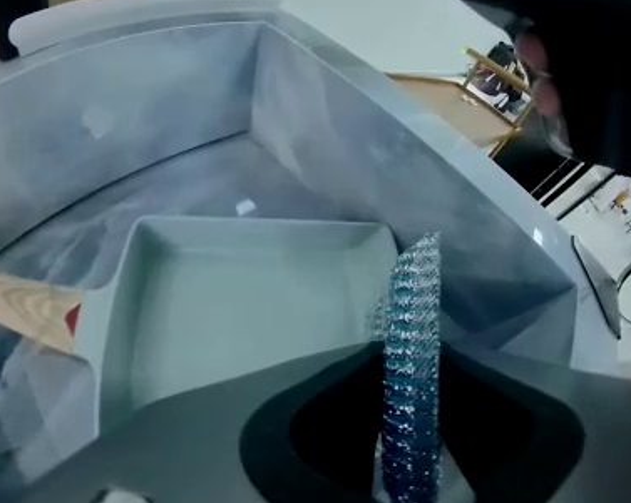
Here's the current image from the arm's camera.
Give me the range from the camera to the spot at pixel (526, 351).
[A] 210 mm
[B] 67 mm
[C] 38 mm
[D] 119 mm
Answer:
D
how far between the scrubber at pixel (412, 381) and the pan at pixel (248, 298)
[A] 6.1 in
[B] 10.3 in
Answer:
A
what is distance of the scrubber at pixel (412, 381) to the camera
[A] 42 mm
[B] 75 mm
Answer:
B
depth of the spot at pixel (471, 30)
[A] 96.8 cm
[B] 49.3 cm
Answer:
A
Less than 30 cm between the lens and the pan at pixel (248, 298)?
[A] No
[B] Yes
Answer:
B
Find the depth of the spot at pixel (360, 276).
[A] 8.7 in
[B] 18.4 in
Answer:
A
